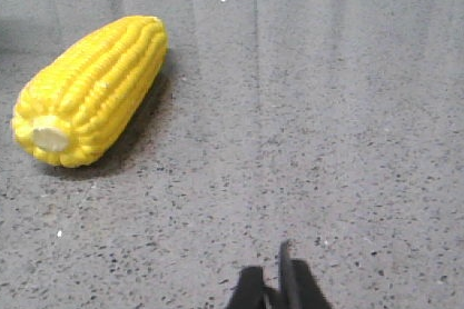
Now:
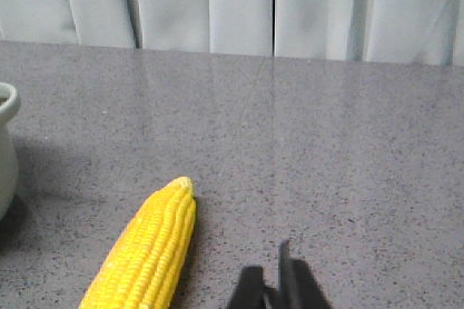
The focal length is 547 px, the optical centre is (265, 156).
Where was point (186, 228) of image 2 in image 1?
[154, 46]
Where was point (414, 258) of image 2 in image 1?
[412, 82]
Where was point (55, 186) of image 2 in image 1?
[12, 45]
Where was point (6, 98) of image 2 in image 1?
out of view
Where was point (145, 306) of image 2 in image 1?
[102, 84]
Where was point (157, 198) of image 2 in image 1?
[123, 20]
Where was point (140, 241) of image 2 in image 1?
[99, 41]
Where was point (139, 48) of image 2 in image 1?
out of view
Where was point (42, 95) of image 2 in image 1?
out of view
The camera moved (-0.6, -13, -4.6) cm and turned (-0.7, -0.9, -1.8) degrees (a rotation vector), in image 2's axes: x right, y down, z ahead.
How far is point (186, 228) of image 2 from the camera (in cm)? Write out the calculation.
Match in image 1: (154, 46)
Lens distortion: small
With the camera's turn undone = (154, 46) rotated by (0.7, 0.9, 1.8) degrees = (166, 36)
Parallax in y = 36 − 228 = -192 px
Pixels from centre = 36 − 156 = -120 px
Depth = (focal length × move down − pixels from centre × move ahead) / parallax = (547 × (-13) − (-120) × (-4.6)) / (-192) = (-7111 − 552) / (-192) = -7663 / (-192) = 39.9 cm
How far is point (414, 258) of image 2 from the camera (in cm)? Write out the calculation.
Match in image 1: (412, 82)
Lens distortion: small
With the camera's turn undone = (412, 82) rotated by (0.7, 0.9, 1.8) degrees = (424, 80)
Parallax in y = 80 − 258 = -178 px
Pixels from centre = 80 − 156 = -76 px
Depth = (focal length × move down − pixels from centre × move ahead) / parallax = (547 × (-13) − (-76) × (-4.6)) / (-178) = (-7111 − 349.6) / (-178) = -7460.6 / (-178) = 41.9 cm
